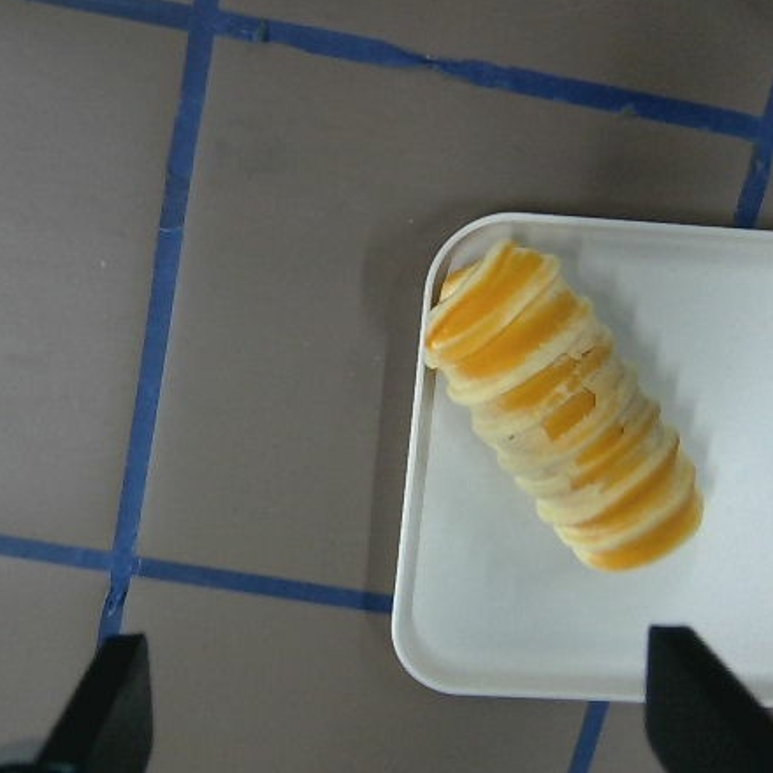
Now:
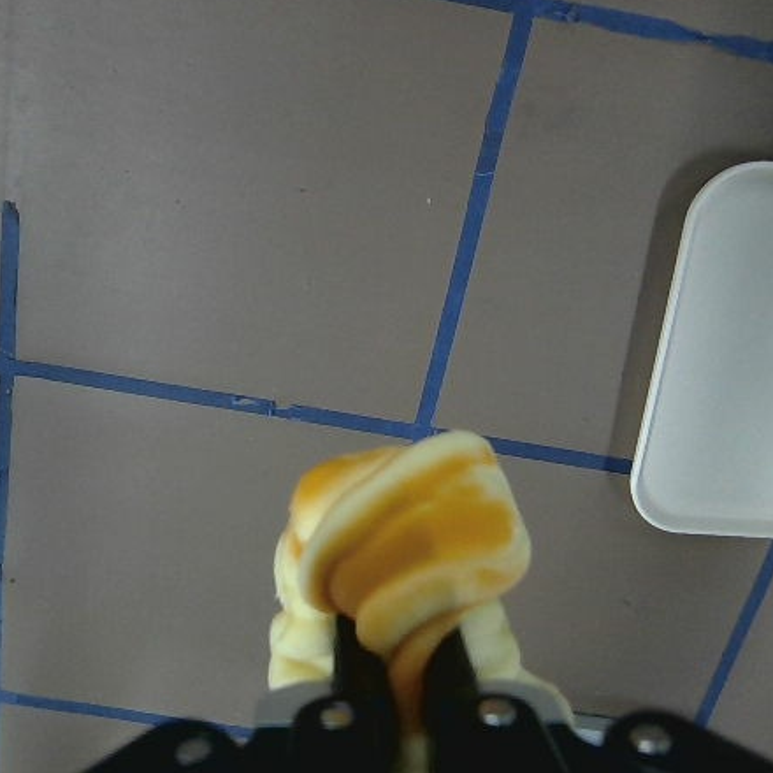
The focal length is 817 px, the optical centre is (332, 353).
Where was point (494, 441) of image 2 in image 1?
[218, 574]
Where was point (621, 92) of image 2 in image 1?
[332, 128]
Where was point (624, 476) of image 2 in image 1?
[386, 619]
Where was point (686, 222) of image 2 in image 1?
[426, 289]
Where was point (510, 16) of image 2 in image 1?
[184, 34]
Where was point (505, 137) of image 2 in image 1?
[192, 184]
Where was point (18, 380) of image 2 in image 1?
out of view
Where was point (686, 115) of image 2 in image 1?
[416, 157]
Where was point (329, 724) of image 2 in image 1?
on the gripper
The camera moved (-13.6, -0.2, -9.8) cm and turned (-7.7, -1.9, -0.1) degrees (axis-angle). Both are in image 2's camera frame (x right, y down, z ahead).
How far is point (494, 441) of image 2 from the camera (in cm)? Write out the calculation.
Same point in image 1: (218, 574)
Lens distortion: small
Without the rotation = (218, 574) rotated by (7.7, 1.9, 0.1) degrees = (248, 459)
Parallax in x = 248 - 494 = -246 px
Pixels from centre = 248 - 332 = -84 px
Depth = (focal length × move right - pixels from centre × move ahead) / parallax = (817 × (-13.6) - (-84) × (-9.8)) / (-246) = (-11111.2 - 823.2) / (-246) = -11934.4 / (-246) = 48.5 cm
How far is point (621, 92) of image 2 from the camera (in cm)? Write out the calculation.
Same point in image 1: (332, 128)
Lens distortion: small
Without the rotation = (332, 128) rotated by (7.7, 1.9, 0.1) degrees = (360, 4)
Parallax in x = 360 - 621 = -261 px
Pixels from centre = 360 - 332 = 28 px
Depth = (focal length × move right - pixels from centre × move ahead) / parallax = (817 × (-13.6) - 28 × (-9.8)) / (-261) = (-11111.2 - (-274.4)) / (-261) = -10836.8 / (-261) = 41.5 cm
